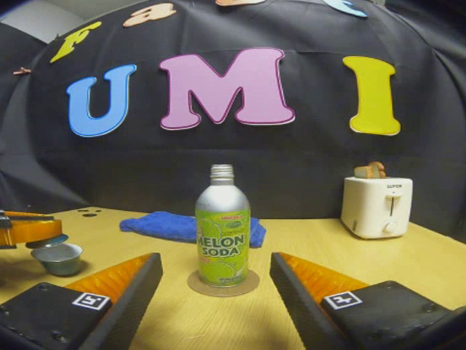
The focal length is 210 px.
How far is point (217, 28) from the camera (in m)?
0.529
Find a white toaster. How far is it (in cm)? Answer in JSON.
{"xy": [378, 197], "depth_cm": 38.5}
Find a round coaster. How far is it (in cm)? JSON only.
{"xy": [246, 286], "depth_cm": 26.8}
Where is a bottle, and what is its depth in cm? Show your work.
Position in the image: (222, 211)
Edges: (196, 225), (250, 225)
Size in the image = 250 − 196 = 54 px
Physical size ≈ 6.8 cm
Depth = focal length × physical size / size in the image = 210 × 6.8 / 54 = 26.4 cm
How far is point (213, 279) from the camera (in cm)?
26.6
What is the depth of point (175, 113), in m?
0.595
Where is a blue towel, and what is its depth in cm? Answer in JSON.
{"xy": [168, 226], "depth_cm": 51.8}
